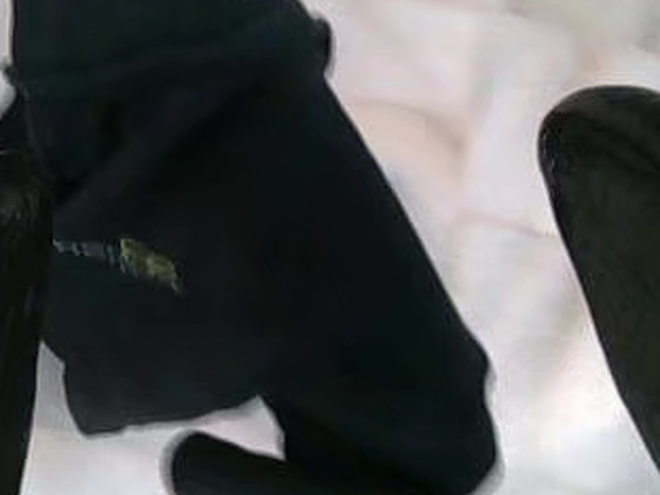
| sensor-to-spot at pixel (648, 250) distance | 3.4 inches. |
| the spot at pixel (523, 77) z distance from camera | 40.7 inches. |
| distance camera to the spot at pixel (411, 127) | 38.9 inches. |
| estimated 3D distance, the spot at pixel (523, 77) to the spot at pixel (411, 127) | 6.2 inches. |
